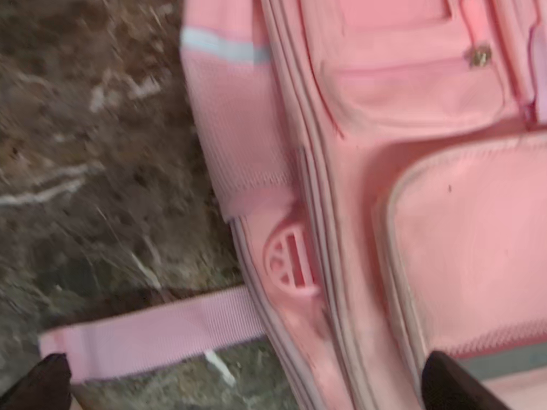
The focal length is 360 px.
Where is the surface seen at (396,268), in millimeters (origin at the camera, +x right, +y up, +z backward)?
(55, -26, -174)

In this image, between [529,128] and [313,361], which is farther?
[529,128]

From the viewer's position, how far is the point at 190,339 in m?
0.20

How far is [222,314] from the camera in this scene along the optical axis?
0.20m

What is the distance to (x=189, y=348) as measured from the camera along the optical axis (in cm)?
19.8

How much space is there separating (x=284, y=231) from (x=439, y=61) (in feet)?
0.42

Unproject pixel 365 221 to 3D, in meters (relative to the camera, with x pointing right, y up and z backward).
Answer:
(0.045, -0.007, -0.188)

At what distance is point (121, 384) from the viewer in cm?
18.9

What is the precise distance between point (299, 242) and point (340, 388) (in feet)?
0.21

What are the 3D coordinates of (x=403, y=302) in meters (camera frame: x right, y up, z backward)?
(0.057, -0.039, -0.172)

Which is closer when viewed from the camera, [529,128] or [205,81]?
[205,81]

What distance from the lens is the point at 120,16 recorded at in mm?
220

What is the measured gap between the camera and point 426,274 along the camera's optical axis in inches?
6.96

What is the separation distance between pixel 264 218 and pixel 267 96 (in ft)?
0.21

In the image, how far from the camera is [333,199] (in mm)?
187

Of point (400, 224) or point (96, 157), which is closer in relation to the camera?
point (400, 224)

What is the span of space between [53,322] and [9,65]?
0.472ft

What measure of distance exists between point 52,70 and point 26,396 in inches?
7.47

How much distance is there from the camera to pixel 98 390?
7.32 inches

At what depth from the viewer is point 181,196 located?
8.25 inches

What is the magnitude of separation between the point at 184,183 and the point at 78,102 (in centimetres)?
7.9
